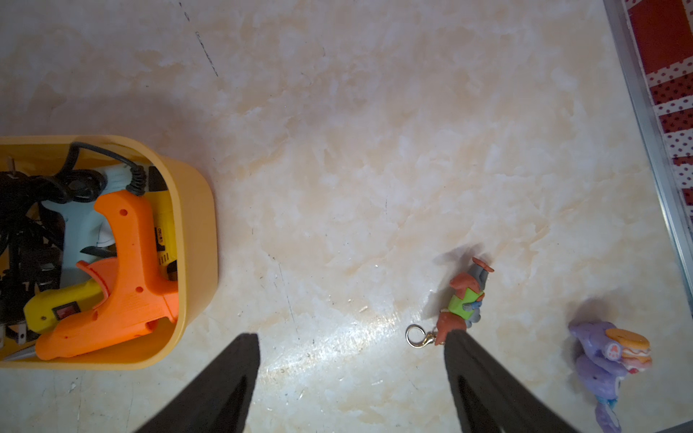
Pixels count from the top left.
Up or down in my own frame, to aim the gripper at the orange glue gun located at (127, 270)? down
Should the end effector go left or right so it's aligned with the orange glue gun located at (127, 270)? left
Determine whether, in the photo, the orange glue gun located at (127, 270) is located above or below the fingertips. above
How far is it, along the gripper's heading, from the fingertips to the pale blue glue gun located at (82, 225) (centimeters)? 12.6
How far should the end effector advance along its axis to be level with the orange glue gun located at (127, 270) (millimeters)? 85
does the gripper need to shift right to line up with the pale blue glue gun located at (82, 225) nope
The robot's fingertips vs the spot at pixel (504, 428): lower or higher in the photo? higher
